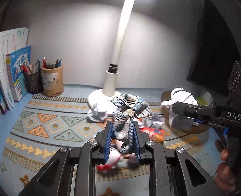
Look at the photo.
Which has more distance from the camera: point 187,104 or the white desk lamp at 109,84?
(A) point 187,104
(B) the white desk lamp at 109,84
(B)
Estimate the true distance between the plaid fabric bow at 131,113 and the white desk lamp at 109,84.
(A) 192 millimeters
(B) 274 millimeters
(B)
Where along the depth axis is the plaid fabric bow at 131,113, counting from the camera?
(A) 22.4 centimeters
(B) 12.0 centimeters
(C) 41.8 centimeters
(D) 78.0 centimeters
(B)
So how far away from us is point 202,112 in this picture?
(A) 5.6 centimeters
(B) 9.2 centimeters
(B)
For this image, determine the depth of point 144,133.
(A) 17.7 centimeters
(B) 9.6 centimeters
(B)
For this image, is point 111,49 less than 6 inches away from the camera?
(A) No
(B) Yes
(A)
